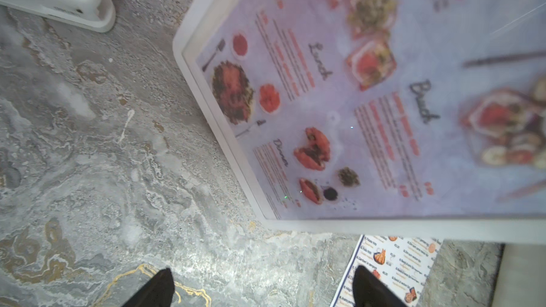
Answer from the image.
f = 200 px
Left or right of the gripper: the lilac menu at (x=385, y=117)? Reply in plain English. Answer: In the photo, the lilac menu at (x=385, y=117) is found to the right of the gripper.
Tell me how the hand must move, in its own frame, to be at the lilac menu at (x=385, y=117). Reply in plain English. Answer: In the end effector's own frame, reaching the lilac menu at (x=385, y=117) takes a move of 2.1 inches right, 2.5 inches up and 1.0 inches forward.
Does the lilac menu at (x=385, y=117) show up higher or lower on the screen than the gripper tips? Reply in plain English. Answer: The lilac menu at (x=385, y=117) is higher in the picture.
